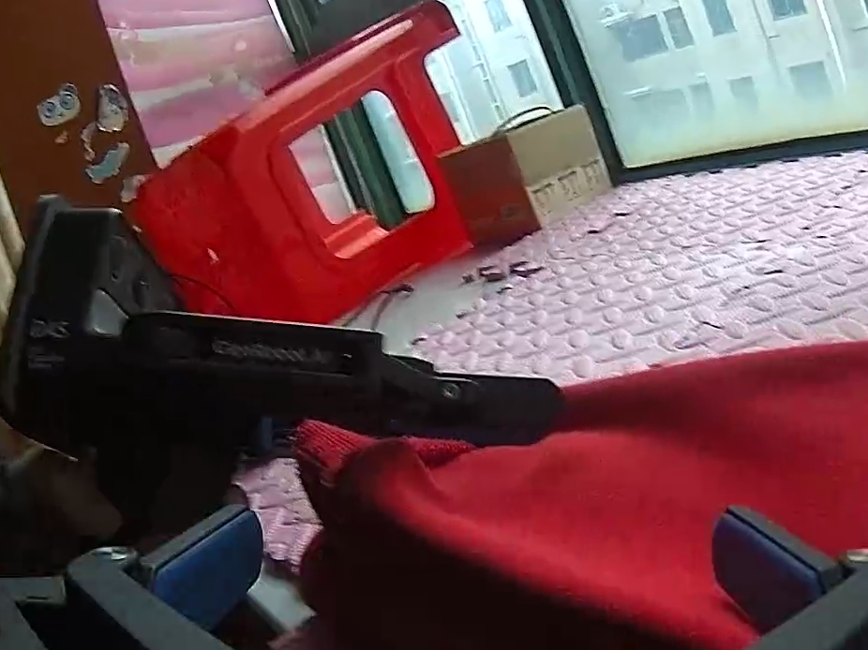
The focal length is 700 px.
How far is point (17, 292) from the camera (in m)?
0.206
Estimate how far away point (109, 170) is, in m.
1.044
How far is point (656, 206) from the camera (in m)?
0.757
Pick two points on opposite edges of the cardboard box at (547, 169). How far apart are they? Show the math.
Actual size ~ 21.7 cm
Edge pixels: (456, 205), (599, 150)
Apparent size = sqrt((599 - 456)**2 + (205 - 150)**2) = 153 px
